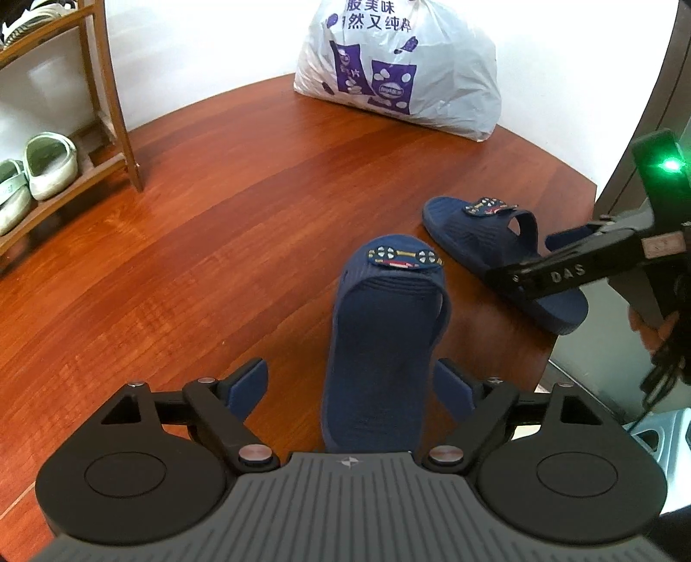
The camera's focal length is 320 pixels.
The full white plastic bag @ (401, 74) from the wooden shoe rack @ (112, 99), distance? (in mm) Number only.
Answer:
380
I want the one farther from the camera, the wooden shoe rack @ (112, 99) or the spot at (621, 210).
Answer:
spot at (621, 210)
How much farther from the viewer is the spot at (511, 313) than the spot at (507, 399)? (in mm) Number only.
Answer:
192
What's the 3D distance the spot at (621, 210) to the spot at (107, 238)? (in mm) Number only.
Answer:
959
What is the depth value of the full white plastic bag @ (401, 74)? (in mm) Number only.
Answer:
392
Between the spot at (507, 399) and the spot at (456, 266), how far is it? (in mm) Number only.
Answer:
234
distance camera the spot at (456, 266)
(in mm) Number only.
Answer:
306
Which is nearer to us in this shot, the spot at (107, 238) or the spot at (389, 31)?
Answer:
spot at (107, 238)
